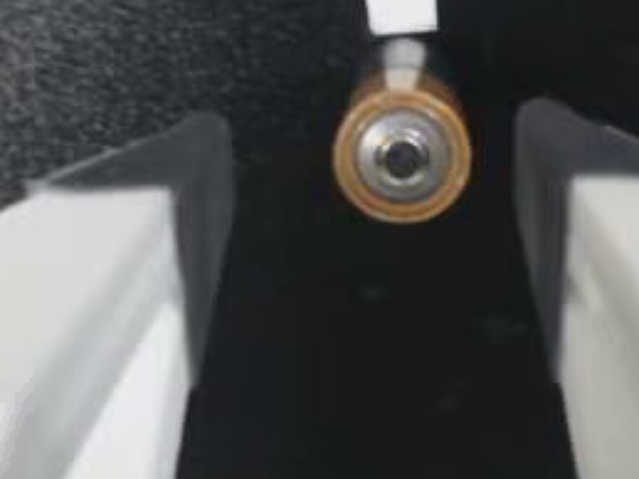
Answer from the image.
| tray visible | no |
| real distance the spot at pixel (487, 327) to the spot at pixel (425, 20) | 0.042 m |
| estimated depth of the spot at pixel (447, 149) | 0.122 m |
